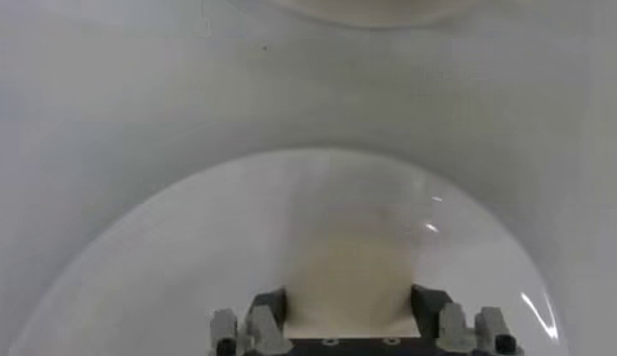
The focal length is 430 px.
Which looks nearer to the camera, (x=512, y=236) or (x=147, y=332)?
(x=147, y=332)

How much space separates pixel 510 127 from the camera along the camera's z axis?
267 mm

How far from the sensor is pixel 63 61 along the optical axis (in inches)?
8.78

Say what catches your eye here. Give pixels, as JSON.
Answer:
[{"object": "steamed baozi", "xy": [348, 279]}]

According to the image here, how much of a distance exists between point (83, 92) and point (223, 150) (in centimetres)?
7.5

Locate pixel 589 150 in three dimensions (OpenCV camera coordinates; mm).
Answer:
(191, -19, 277)

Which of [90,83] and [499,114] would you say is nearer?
[90,83]

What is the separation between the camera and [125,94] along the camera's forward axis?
8.93 inches

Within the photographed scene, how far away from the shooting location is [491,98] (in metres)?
0.266

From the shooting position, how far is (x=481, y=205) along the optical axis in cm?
23.8

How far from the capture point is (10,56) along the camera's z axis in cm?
21.9

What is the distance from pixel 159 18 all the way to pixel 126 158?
0.076 meters

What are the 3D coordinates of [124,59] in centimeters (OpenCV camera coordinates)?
(-9.5, -6.1, 22.8)

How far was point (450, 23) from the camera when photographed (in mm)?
264

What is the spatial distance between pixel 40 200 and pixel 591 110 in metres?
0.337

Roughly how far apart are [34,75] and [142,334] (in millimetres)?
140

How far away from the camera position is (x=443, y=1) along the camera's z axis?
10.35 inches

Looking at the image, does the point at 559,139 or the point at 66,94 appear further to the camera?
the point at 559,139
